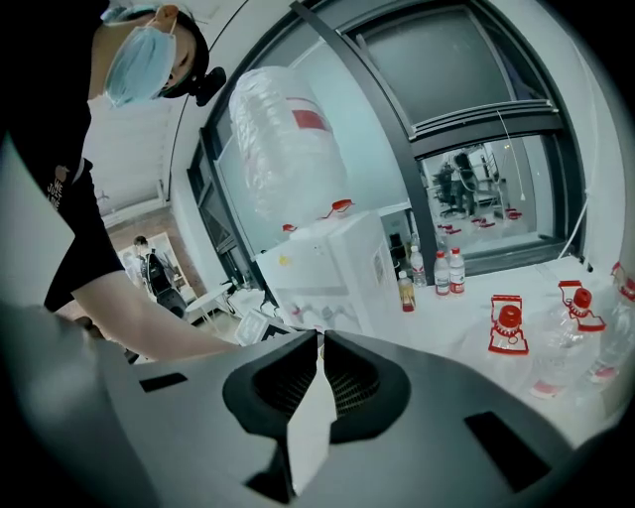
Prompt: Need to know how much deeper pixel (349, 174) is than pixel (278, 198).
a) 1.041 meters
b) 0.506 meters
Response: b) 0.506 meters

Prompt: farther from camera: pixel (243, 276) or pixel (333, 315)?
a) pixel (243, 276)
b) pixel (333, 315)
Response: a) pixel (243, 276)

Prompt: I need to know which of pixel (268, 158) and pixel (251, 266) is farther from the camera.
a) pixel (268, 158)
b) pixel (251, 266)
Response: b) pixel (251, 266)

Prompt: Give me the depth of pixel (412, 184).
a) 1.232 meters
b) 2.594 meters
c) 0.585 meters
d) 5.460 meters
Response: c) 0.585 meters

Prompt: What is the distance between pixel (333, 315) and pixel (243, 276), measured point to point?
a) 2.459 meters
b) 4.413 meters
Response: a) 2.459 meters

